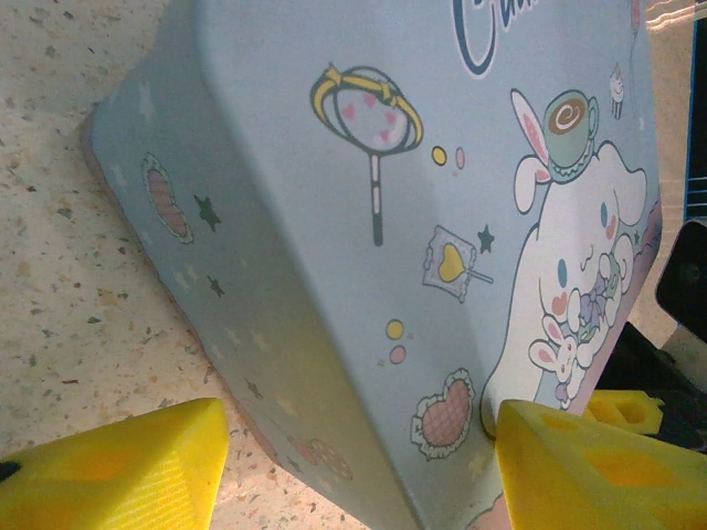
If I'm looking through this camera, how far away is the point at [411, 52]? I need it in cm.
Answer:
Roughly 6.7 cm.
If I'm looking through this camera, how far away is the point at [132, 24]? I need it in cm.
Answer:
Roughly 10.9 cm.
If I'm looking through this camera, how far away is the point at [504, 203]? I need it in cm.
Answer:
Roughly 8.9 cm.
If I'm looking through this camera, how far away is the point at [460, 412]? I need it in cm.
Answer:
Roughly 8.2 cm.
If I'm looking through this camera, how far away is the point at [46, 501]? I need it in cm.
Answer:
Roughly 5.7 cm.
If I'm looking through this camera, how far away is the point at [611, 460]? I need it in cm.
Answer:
Roughly 6.9 cm.
